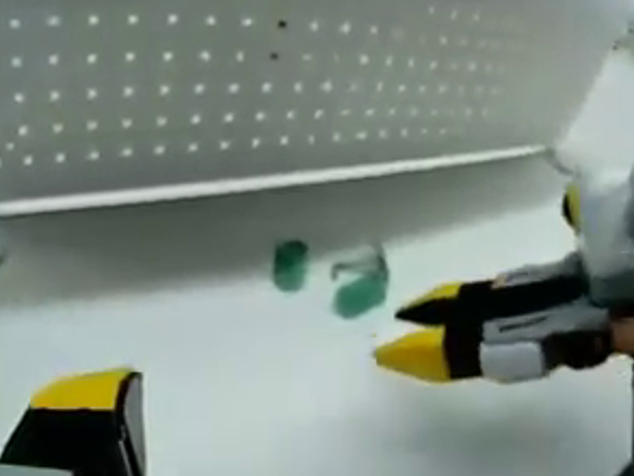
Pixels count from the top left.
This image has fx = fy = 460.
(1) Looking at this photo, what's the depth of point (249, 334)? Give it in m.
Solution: The depth is 0.304m.
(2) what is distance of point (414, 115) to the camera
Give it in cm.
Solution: Roughly 42.0cm from the viewpoint.
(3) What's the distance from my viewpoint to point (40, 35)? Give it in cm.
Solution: Looks like 22.2cm.
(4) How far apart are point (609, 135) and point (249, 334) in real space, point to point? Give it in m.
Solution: About 0.773m, straight-line.
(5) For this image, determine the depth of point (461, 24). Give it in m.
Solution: Around 0.354m.
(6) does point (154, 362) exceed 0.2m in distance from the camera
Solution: yes
